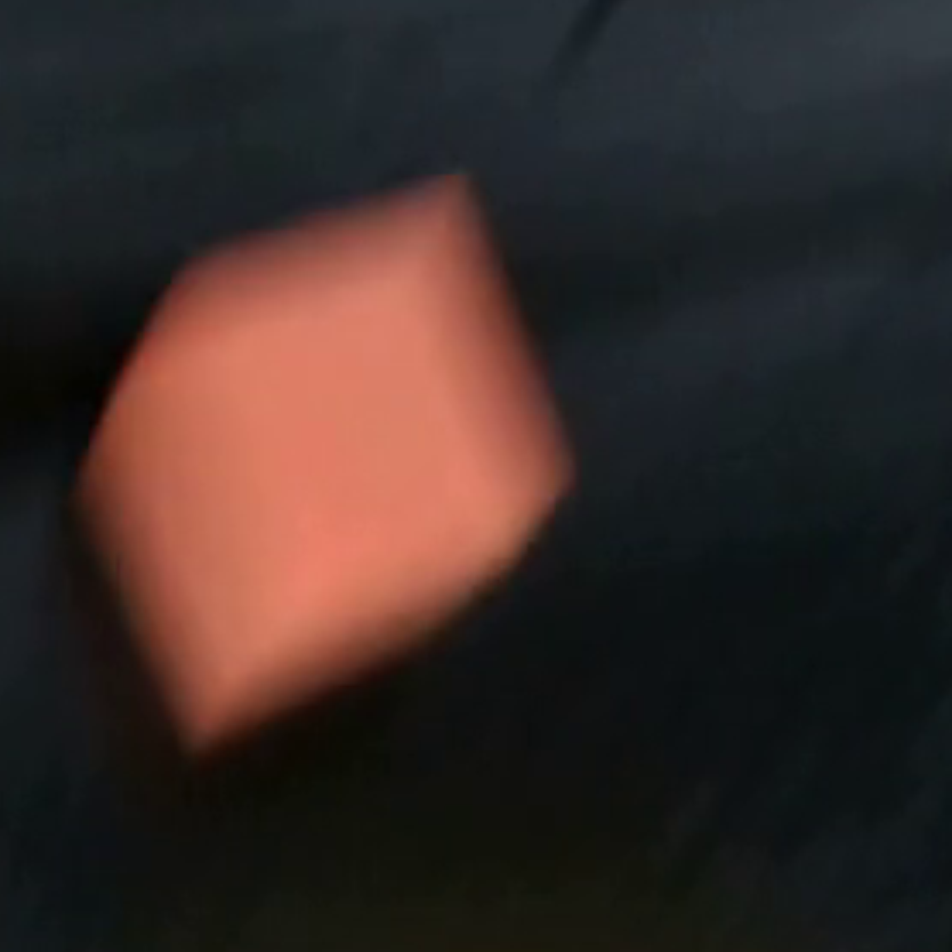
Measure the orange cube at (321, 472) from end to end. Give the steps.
True size ≈ 6.3 cm
Edges: (230, 247), (397, 657)
Apparent size = √((397 − 230)² + (657 − 247)²) = 443 px
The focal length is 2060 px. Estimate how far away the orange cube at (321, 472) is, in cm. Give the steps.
Depth = focal length × true size ÷ apparent size = 2060 × 6.3 ÷ 443 = 29.3 cm
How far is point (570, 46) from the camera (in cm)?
33.1
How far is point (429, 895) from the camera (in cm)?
29.7
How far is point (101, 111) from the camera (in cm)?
29.5
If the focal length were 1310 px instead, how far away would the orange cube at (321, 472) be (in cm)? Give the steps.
Depth = focal length × true size ÷ apparent size = 1310 × 6.3 ÷ 443 = 18.6 cm
